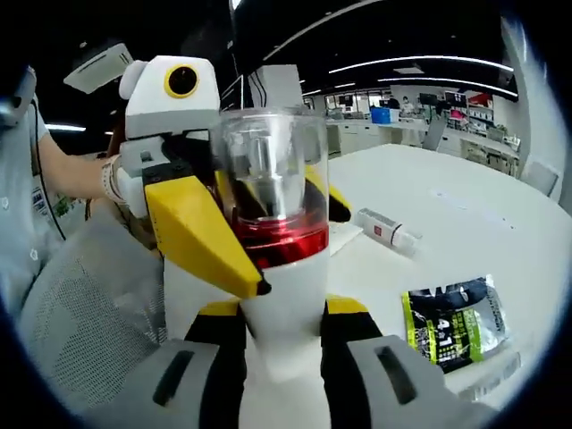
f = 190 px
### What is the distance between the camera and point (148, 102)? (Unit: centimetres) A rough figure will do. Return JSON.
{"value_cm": 8}

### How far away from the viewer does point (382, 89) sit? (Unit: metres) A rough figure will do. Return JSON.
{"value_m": 4.18}

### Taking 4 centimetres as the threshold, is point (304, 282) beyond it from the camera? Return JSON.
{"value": true}

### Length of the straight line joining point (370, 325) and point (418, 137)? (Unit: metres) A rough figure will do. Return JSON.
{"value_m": 3.40}

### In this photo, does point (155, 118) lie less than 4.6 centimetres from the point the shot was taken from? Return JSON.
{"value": false}

